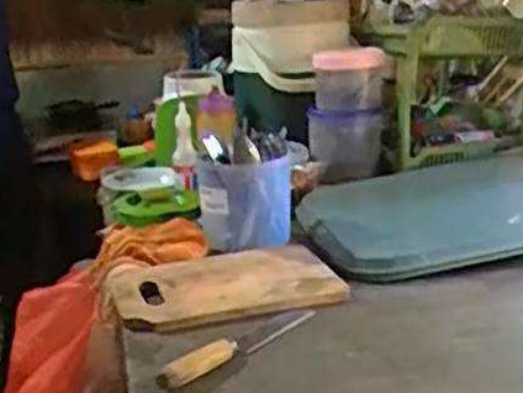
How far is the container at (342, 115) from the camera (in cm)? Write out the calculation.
Endpoints: (349, 48), (341, 182)
Actual size ≈ 26.2 cm
Size in pixels = √((349 − 341)² + (182 − 48)²) = 134 px
Focal length ≈ 810 px
Depth = focal length × actual size ÷ size in pixels = 810 × 26.2 ÷ 134 = 158.4 cm
